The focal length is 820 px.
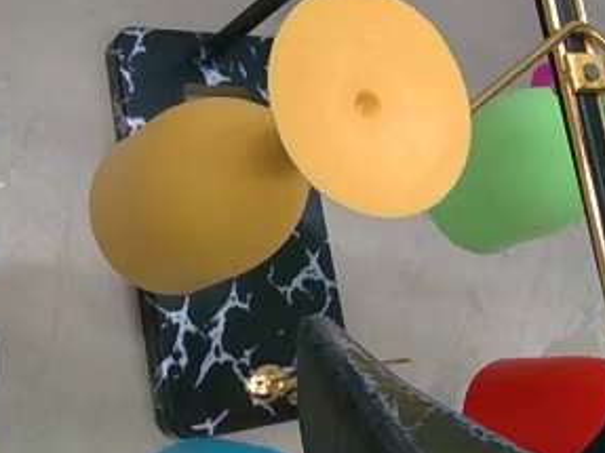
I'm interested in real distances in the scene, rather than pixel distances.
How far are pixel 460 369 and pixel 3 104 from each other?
0.39 meters

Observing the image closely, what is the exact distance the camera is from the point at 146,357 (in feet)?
1.63

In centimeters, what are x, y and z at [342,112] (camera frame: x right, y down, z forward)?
(1.2, -3.5, 25.3)

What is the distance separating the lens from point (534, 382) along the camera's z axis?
1.448 feet

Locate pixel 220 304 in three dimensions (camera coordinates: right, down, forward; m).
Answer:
(-0.052, 0.048, 0.512)

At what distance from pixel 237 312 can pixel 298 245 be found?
69 millimetres

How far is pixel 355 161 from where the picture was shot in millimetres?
250

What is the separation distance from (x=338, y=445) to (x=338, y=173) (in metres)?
0.14

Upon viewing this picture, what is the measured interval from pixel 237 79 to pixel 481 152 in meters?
0.19

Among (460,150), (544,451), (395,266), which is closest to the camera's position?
(460,150)

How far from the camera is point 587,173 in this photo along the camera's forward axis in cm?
32.0

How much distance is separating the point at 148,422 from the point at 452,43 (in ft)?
1.40

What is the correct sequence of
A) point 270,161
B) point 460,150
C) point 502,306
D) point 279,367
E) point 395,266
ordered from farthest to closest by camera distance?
point 502,306 > point 395,266 > point 279,367 > point 270,161 > point 460,150

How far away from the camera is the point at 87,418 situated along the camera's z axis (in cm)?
46.7

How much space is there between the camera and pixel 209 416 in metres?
0.49

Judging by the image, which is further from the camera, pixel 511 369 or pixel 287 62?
pixel 511 369

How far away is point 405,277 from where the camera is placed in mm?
632

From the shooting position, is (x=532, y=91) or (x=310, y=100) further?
(x=532, y=91)

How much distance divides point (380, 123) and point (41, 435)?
29.5cm

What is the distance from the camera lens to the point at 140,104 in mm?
514

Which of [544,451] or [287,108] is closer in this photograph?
[287,108]

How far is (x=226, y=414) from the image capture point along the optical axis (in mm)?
497

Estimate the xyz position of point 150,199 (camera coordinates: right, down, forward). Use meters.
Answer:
(-0.061, -0.011, 0.326)
